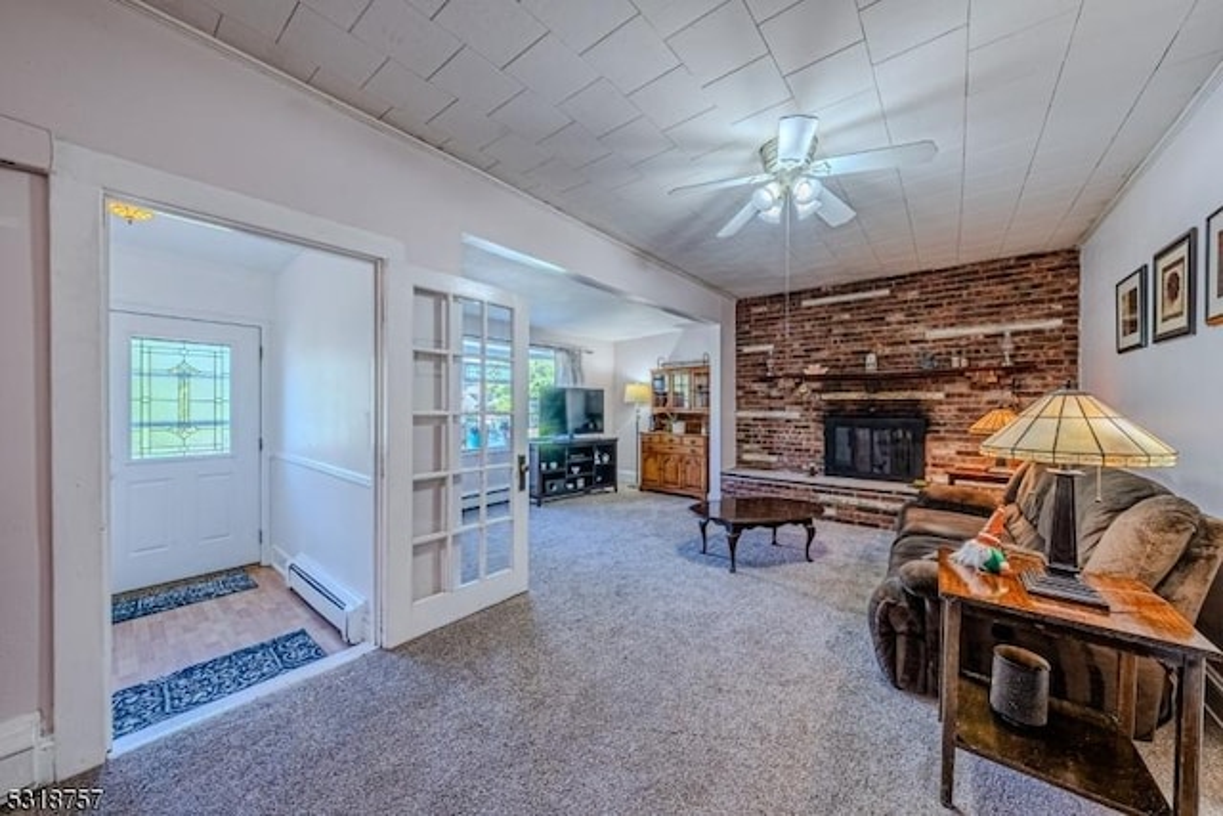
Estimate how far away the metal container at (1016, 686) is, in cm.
158.9
